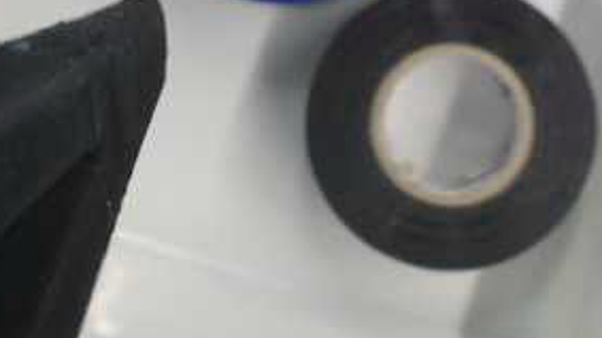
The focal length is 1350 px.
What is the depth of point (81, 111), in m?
0.14
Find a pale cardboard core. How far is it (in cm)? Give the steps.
Location: (452, 115)
Edge pixels: (371, 125), (534, 125)
Size in pixels = 534 - 371 = 163 px
True size ≈ 3.7 cm
Distance = focal length × true size / size in pixels = 1350 × 3.7 / 163 = 30.6 cm
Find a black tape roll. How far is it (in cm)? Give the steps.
Location: (471, 18)
Edge pixels: (307, 125), (594, 125)
Size in pixels = 594 - 307 = 287 px
True size ≈ 6.5 cm
Distance = focal length × true size / size in pixels = 1350 × 6.5 / 287 = 30.6 cm
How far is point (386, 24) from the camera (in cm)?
30.7
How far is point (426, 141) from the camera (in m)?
0.32
